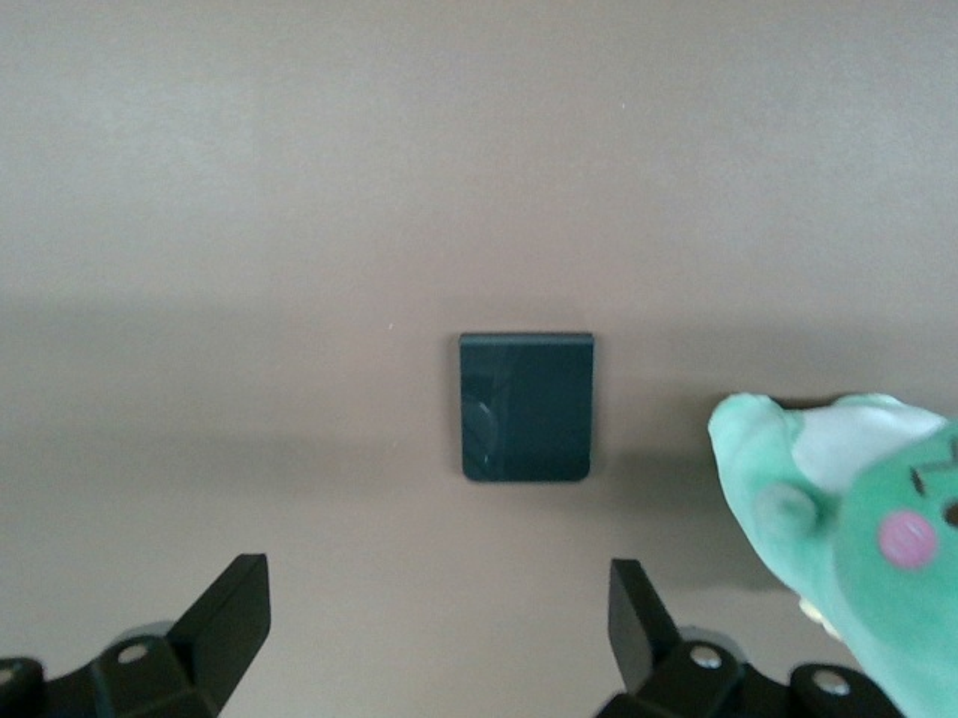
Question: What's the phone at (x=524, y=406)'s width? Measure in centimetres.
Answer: Something like 7.2 cm.

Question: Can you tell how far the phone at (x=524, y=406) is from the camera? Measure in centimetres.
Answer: Looks like 31.5 cm.

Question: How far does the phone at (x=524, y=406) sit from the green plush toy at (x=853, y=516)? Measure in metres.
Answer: Just about 0.159 m.

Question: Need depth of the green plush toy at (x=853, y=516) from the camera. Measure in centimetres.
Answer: Around 20.3 cm.

